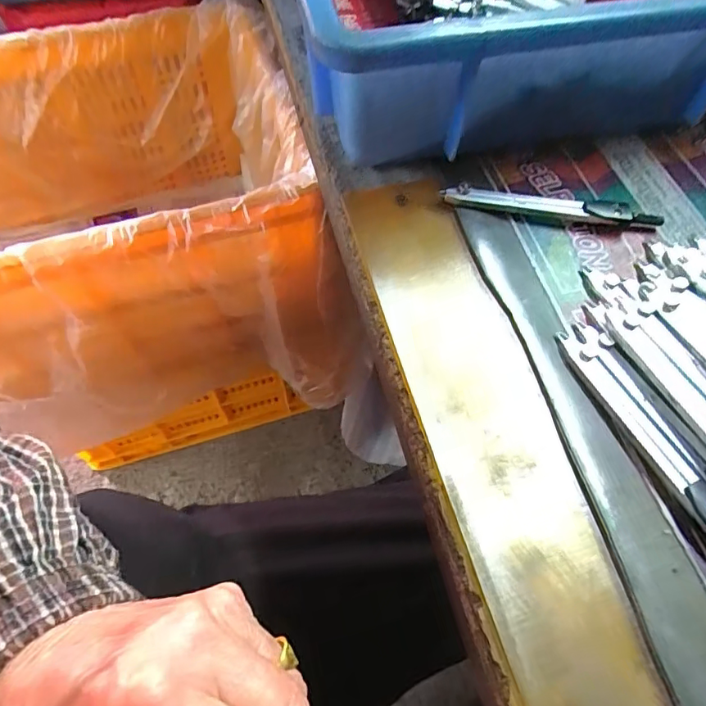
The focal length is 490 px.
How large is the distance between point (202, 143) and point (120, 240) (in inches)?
13.31

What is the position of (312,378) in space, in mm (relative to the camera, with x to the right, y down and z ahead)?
(-47, 30, 575)

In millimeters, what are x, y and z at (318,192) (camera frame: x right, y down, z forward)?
(-31, -144, 441)

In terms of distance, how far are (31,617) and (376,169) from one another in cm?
25.5

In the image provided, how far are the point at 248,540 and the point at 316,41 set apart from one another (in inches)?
10.61

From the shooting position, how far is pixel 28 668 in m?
0.161

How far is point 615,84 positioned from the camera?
0.855ft

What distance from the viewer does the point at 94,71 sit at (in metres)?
0.604

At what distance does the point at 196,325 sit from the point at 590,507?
46.7cm

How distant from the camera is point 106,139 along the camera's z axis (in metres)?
0.644

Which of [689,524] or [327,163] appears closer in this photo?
[689,524]

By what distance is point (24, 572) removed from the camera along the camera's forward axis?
18.7 centimetres

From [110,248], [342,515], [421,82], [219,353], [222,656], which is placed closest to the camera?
[222,656]

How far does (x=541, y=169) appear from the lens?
279 mm

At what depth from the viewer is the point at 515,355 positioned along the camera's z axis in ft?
0.713

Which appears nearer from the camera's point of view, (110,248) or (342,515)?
(342,515)

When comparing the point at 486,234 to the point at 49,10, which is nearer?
the point at 486,234

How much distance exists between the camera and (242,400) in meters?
0.804

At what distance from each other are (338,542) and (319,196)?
0.966ft

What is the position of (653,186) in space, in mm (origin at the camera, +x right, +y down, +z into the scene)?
(168, -93, 275)

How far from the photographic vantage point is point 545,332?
22.2cm

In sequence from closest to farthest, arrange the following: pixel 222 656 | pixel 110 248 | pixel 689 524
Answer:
pixel 222 656
pixel 689 524
pixel 110 248

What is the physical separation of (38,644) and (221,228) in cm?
33.2
